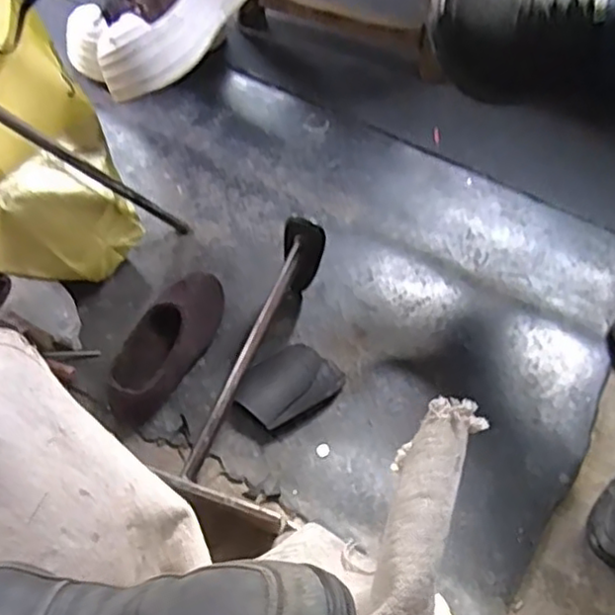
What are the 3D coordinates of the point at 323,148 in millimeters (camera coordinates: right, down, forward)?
(17, -215, 1041)

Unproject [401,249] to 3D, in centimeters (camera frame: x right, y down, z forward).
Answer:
(12.3, -6.7, 96.6)

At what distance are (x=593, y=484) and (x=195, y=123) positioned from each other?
733 millimetres

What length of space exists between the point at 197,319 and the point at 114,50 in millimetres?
303

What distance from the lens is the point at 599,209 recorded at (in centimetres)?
99.8

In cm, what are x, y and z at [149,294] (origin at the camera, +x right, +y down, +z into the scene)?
(-20.8, -1.1, 88.0)

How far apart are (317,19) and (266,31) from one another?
0.080 m

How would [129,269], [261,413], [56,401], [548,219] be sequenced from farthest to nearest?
1. [548,219]
2. [129,269]
3. [261,413]
4. [56,401]

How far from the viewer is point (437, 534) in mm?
263

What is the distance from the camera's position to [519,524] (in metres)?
0.762

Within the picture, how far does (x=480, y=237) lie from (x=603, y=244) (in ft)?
0.523

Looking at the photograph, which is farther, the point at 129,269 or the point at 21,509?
the point at 129,269

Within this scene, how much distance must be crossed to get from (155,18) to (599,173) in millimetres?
626

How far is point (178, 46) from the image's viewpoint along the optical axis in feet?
2.633

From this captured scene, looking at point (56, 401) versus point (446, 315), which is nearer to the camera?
point (56, 401)

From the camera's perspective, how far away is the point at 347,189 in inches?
39.73

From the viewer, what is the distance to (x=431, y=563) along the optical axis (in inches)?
10.08

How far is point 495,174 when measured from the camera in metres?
1.033

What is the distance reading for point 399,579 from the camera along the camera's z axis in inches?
9.83

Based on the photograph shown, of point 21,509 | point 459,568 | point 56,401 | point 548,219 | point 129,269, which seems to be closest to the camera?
point 21,509

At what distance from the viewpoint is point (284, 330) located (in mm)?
880

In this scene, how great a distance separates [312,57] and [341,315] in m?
0.459

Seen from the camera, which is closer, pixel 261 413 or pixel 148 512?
pixel 148 512
